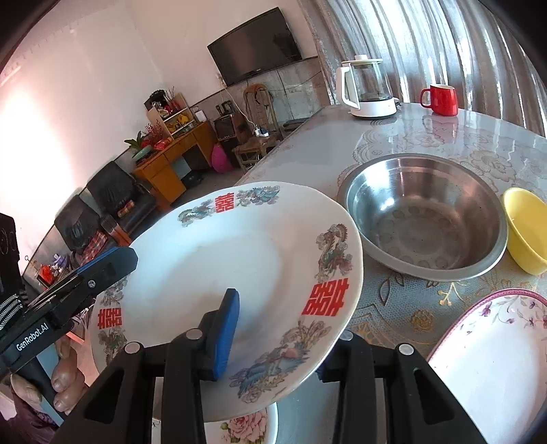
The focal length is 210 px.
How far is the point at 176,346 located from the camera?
0.222ft

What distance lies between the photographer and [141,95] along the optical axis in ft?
6.669

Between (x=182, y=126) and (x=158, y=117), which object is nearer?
(x=158, y=117)

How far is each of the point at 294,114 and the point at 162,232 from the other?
7.053 feet

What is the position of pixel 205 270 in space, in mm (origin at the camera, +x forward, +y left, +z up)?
(161, 50, -25)

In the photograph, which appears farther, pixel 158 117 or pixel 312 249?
pixel 158 117

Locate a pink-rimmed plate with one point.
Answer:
(496,359)

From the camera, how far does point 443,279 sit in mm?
99

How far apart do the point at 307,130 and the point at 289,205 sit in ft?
1.474

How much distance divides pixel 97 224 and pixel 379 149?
273.0 centimetres

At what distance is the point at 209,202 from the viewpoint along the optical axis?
0.641 feet

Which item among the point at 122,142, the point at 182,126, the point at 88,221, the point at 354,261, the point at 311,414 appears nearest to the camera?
the point at 354,261

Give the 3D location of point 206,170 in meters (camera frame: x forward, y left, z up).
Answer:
(2.892, 0.916, 0.997)

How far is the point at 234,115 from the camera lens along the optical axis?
2.088 m

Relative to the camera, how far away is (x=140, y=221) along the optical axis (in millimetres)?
2096

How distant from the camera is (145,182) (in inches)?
84.87

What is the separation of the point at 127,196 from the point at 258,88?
6.402ft

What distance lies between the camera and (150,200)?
7.030 ft
